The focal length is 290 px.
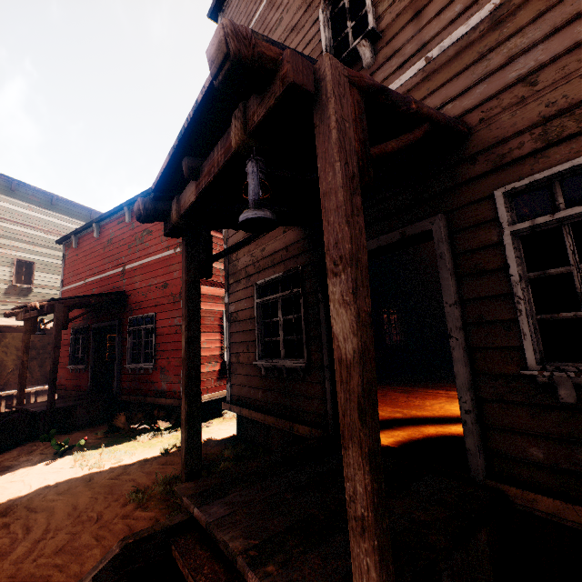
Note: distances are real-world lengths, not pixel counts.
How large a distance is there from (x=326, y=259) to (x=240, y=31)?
1108mm

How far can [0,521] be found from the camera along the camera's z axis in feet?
12.2

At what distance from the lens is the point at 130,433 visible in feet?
22.5

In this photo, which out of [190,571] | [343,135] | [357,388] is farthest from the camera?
[190,571]

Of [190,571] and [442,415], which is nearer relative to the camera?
[190,571]

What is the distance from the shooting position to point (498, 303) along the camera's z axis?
242 cm

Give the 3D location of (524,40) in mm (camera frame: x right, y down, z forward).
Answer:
(1904, -2045, 2375)

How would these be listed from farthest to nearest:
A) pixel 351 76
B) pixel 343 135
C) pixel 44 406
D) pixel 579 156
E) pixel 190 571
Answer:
pixel 44 406, pixel 579 156, pixel 190 571, pixel 351 76, pixel 343 135

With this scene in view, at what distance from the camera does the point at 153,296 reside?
8.52 m

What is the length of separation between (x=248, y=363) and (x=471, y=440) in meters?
3.95

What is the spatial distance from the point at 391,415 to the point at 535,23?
15.4ft

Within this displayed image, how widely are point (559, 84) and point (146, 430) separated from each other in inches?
337

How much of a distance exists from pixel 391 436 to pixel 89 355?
10659 mm

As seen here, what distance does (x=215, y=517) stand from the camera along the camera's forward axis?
210cm

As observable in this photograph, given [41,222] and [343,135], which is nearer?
[343,135]

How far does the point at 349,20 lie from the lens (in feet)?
13.3

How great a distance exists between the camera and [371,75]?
3.62 m

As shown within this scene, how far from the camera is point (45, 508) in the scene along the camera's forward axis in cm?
389

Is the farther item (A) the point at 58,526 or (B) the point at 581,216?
(A) the point at 58,526

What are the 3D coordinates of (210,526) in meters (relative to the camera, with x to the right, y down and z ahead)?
(-0.56, 1.63, 2.01)

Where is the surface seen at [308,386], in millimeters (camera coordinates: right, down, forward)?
(258, 1382, 4230)

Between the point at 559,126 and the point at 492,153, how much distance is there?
44cm

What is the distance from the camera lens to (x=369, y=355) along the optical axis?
50.6 inches
